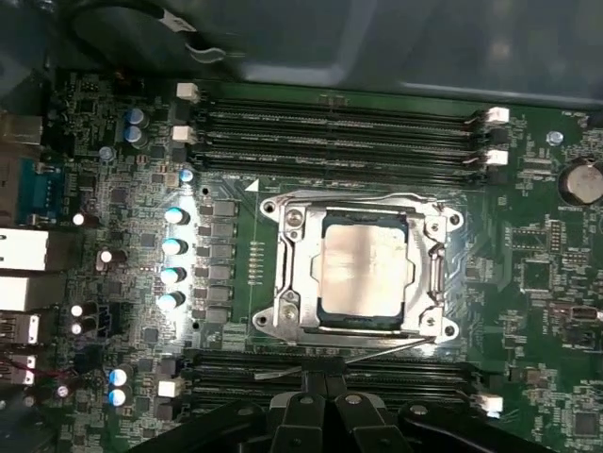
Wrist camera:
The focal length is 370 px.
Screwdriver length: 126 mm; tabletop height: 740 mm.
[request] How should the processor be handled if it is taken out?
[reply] Release the metal frame first, then lift the processor straight up by its edges without touching the contacts underneath.
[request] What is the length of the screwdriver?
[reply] The screwdriver is 126 mm long.
[request] Report the point-to-point distance between the cpu at (363, 269) and the surface at (490, 288).
[reply] Roughly 0.070 meters
[request] How far is the cpu at (363, 269) from where the picture was taken?
[reply] Roughly 0.183 meters
[request] How far back from the lens is the surface at (243, 29)?
[reply] Roughly 0.155 meters
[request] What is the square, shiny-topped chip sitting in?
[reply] It is sitting in a socket with a metal frame on the green circuit board.
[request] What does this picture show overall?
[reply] It shows a top-down view of a green computer motherboard with a processor in its socket, memory slots above and below it, and a black gripper at the bottom edge.
